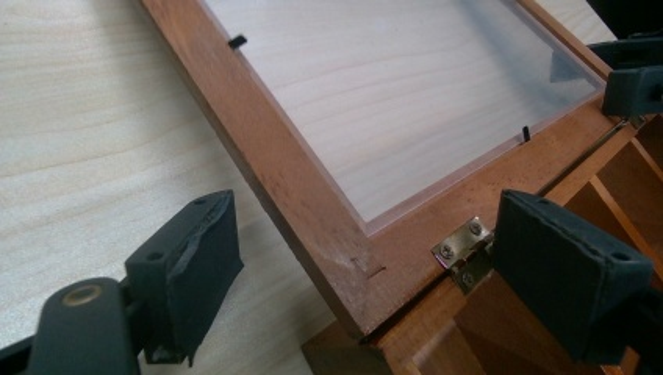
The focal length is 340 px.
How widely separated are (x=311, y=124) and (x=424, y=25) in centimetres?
13.7

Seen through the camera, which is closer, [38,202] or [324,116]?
[38,202]

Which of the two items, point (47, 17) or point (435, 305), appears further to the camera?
point (47, 17)

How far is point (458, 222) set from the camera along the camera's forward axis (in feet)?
0.328

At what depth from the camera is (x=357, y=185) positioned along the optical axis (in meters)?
0.157

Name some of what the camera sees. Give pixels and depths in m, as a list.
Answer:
- brass hinge [460, 252]: 0.089 m

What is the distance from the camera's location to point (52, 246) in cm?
10.0

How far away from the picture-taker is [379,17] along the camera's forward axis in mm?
218

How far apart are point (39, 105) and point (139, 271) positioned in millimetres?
92

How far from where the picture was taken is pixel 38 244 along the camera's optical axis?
0.099 metres

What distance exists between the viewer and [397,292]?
87 mm

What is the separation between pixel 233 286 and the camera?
117 mm

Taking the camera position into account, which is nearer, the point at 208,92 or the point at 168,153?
the point at 208,92

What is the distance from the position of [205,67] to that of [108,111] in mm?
56

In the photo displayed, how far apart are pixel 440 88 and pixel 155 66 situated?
16.1 cm

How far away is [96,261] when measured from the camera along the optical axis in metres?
0.103

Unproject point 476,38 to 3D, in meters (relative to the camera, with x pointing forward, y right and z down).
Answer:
(0.263, 0.112, -0.117)

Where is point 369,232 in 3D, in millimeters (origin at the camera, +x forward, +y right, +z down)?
(89, 10, 12)
